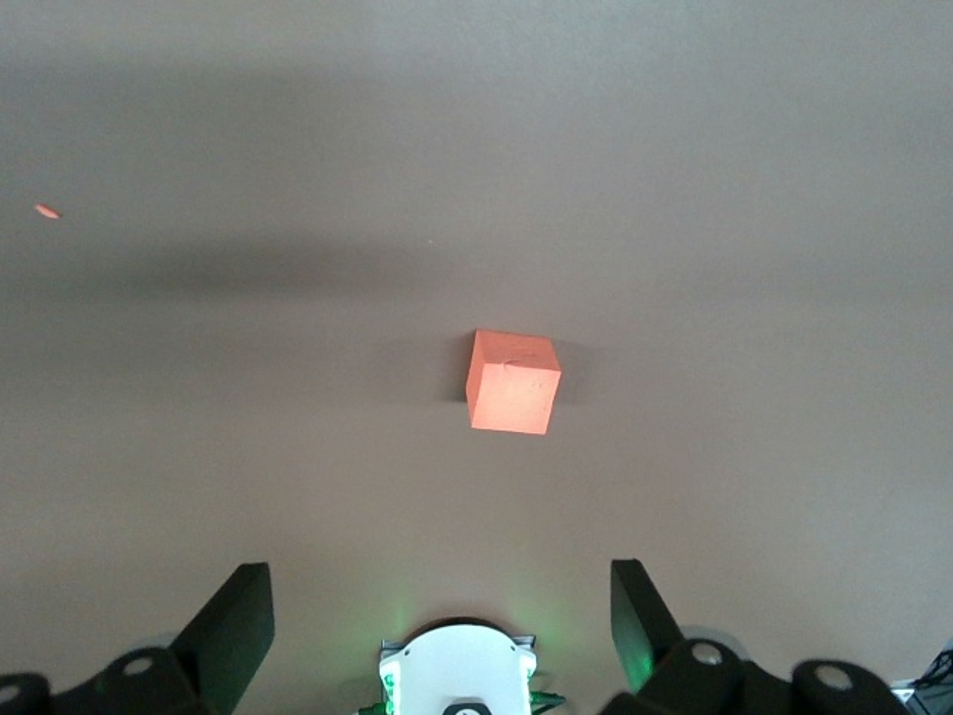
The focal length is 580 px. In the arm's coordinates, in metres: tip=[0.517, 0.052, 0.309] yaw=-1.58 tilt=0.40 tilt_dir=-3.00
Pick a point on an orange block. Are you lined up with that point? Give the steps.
Orange block: pixel (514, 382)
Spot straight below the gripper: (433, 234)
Error right in the image ≈ 0.057 m
Error up in the image ≈ -0.100 m
Image right, in the arm's axes = (cos(yaw), sin(yaw)) = (cos(-1.58), sin(-1.58)) = (-0.009, -1.000)
Image up, in the arm's axes = (-sin(yaw), cos(yaw)) = (1.000, -0.009)
Move = error right · image right + error up · image up = 0.057 · (-0.009, -1.000) + (-0.100) · (1.000, -0.009) = (-0.101, -0.056) m
New position = tip + move = (0.517, 0.052) + (-0.101, -0.056) = (0.416, -0.004) m
Length of the move = √((-0.101)² + (-0.056)²) = 0.115 m
Lined up (within 0.02 m)? 0.115 ≥ 0.02, so no
